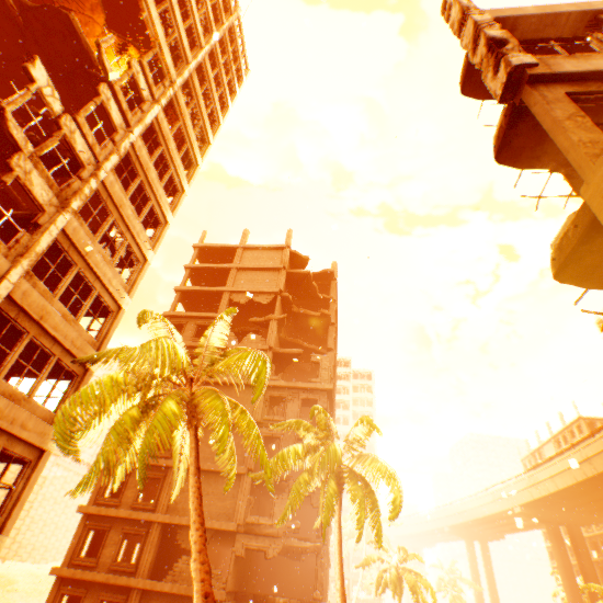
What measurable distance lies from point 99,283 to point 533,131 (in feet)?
48.4

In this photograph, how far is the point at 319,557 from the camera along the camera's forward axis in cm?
2272

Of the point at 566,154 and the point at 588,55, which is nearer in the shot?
the point at 566,154

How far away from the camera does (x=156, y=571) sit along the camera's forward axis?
71.7ft

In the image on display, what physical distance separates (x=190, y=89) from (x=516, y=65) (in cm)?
2168

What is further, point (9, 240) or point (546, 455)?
point (546, 455)

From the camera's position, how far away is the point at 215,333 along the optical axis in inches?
498

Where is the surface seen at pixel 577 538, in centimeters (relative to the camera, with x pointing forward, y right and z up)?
(4951, 3704, -3190)

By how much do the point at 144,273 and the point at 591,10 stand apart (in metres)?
17.4

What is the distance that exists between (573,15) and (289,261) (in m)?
32.0

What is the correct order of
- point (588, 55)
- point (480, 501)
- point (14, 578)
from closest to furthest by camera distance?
point (588, 55), point (14, 578), point (480, 501)

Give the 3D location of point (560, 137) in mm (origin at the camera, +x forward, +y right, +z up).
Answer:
(4355, 3205, 2039)

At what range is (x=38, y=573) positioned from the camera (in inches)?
1449

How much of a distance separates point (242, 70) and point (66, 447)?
34028 millimetres

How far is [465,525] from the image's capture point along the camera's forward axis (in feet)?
229

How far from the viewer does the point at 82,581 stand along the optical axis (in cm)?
2051

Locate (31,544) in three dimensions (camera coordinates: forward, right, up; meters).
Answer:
(70.01, -53.62, -47.91)

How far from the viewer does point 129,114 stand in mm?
15477

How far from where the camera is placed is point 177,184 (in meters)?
20.2

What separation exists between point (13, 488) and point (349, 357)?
222 feet

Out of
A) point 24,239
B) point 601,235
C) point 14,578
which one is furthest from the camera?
point 14,578

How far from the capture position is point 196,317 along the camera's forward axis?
31.9 meters
